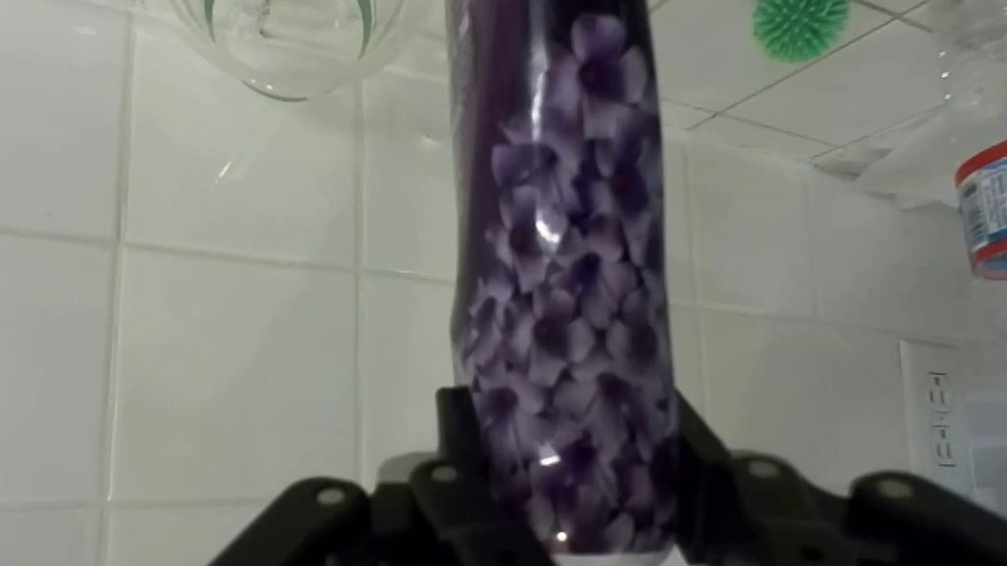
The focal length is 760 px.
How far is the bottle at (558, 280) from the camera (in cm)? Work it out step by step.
Physical span ≈ 3.9 cm
Edge pixels: (458, 286), (662, 274)
Span in the image = √((662 - 458)² + (286 - 274)²) = 204 px
Distance = focal length × physical span / span in the image = 760 × 3.9 / 204 = 14.5 cm
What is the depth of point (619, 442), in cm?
13.6
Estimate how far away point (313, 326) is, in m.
0.358
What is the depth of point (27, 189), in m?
0.315
